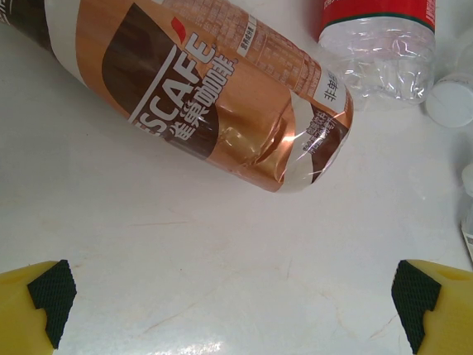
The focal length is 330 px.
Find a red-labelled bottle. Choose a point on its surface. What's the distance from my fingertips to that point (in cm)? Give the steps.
Where the fingertips would meet: pixel (230, 277), depth ~ 9.4 cm
Red-labelled bottle: pixel (378, 16), depth ~ 16.4 cm
Forward = object depth - fingertip depth = 16.4 - 9.4 = 7.0 cm
Right of the fingertips ~ 7.6 cm
Down from the fingertips ~ -10.6 cm
Distance = sqrt(forward**2 + right**2 + down**2) = sqrt(7.0**2 + 7.6**2 + (-10.6)**2) = 14.8 cm
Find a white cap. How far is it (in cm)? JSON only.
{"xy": [455, 98], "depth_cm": 23.9}
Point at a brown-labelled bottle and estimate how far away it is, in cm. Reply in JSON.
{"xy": [208, 82], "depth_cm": 10.5}
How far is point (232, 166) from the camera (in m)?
0.125
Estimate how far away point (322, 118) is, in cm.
12.0
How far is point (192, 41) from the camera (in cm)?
10.1
